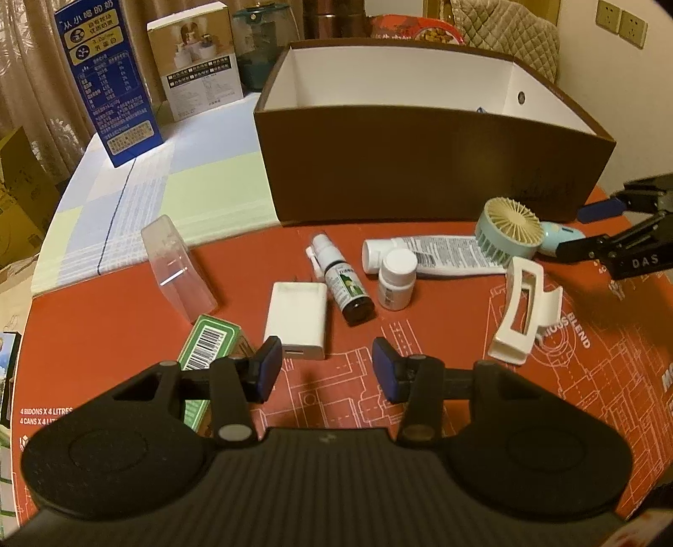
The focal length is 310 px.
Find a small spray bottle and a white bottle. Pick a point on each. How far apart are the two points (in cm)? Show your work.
Small spray bottle: at (349, 293), depth ≈ 22.3 cm
White bottle: at (396, 274), depth ≈ 20.6 cm
Difference in the image plane ≈ 3.3 cm
Depth difference = 22.3 − 20.6 = 1.7 cm
Total distance = √(difference in the image plane² + depth difference²) = √(3.3² + 1.7²) = 3.7 cm
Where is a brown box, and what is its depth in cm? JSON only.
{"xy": [370, 130], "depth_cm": 21.3}
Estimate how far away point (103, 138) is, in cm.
34.7
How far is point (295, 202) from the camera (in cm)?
27.6
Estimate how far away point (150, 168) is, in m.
0.38
